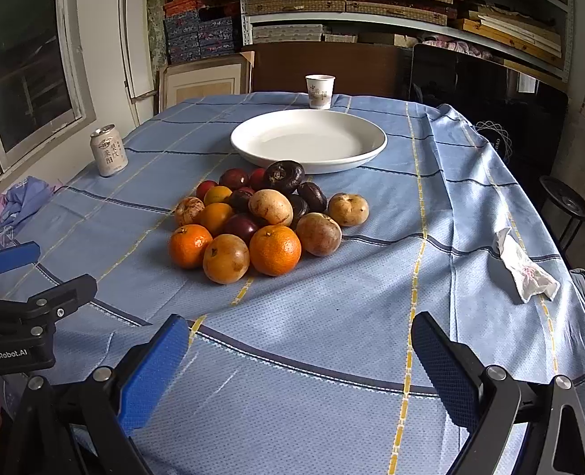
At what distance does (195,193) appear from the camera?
1.215ft

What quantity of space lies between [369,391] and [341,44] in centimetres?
150.1

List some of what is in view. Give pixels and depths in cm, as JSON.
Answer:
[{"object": "paper cup", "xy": [319, 91], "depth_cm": 60.5}, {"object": "blue checked cloth", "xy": [457, 209], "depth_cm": 31.5}, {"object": "crumpled tissue", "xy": [524, 265], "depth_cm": 22.3}]

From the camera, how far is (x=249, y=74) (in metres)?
1.320

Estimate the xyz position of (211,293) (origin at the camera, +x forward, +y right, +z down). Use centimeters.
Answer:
(23.4, -7.2, 4.9)

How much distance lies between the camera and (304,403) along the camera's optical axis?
6.14 inches

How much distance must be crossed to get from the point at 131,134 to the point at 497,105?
1.564m

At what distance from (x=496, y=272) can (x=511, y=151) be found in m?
1.390

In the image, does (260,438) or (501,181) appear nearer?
(260,438)

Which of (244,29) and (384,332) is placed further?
(244,29)

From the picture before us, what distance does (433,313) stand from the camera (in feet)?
0.679

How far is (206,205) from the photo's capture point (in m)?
0.311

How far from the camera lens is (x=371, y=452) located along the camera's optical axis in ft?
0.417

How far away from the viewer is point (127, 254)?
0.908ft

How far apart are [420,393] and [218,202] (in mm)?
273

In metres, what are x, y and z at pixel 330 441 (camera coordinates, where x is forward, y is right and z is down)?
(0.135, 0.022, 0.126)

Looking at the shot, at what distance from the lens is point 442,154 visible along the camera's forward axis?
1.452 ft

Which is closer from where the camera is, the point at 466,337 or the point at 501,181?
the point at 466,337
